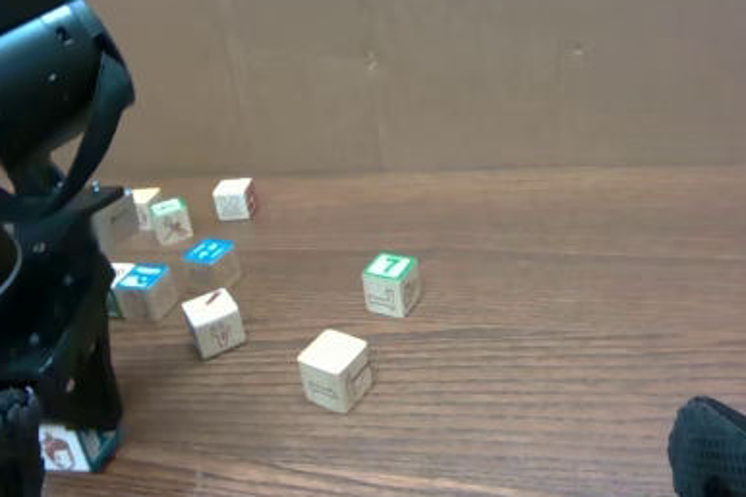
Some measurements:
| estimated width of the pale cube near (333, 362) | 4.2cm |
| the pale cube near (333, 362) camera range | 34.5cm |
